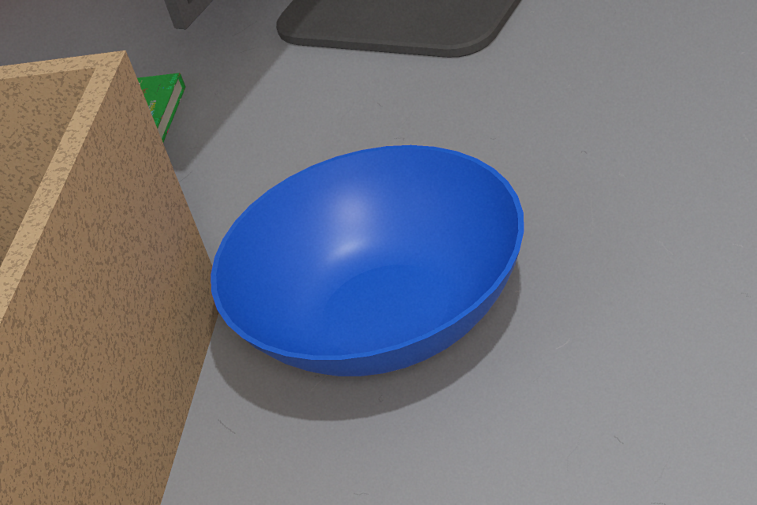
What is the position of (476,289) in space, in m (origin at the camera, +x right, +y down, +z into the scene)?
(0.053, 0.020, 0.778)

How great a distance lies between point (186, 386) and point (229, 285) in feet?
0.192

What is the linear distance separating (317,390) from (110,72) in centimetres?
19.5

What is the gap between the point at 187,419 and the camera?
30.26 inches

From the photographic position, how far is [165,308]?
0.753 meters

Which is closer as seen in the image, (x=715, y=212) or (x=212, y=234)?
(x=715, y=212)

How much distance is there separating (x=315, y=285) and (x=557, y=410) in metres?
0.171

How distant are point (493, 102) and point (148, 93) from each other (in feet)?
0.802

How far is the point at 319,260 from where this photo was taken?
32.44 inches

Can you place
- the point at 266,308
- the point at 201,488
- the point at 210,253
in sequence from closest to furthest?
the point at 201,488 < the point at 266,308 < the point at 210,253

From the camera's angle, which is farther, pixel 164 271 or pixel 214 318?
pixel 214 318

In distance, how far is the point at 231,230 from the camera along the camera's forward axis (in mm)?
799

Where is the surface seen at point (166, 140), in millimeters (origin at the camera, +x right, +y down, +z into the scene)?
(-142, -75, 976)

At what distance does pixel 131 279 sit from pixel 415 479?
170mm

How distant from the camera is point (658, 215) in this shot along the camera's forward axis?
2.642 feet

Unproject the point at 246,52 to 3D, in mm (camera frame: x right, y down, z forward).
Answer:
(-94, -143, 1038)

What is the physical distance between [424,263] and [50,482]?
10.70 inches

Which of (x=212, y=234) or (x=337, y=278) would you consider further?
(x=212, y=234)

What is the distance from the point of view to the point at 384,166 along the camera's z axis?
827 mm

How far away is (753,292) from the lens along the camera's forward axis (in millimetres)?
744

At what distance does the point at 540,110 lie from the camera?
0.904 meters

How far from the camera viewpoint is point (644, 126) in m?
0.869

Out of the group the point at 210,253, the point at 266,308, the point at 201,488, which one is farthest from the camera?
the point at 210,253
